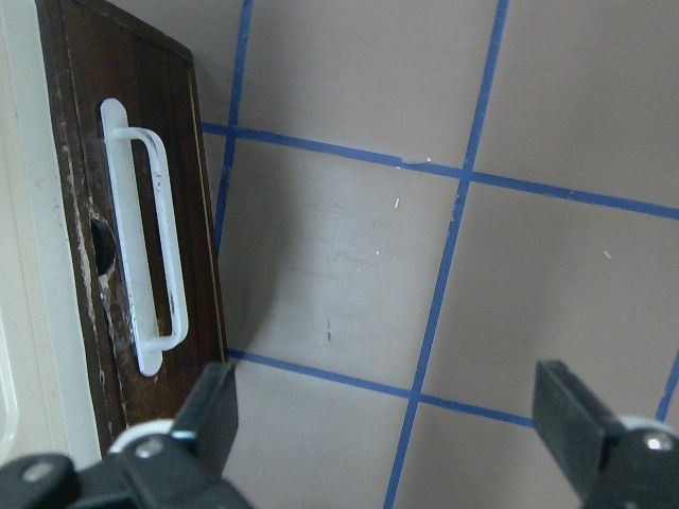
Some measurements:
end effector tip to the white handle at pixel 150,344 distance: 260 millimetres.
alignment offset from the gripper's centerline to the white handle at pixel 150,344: Left: 161 millimetres, down: 70 millimetres.
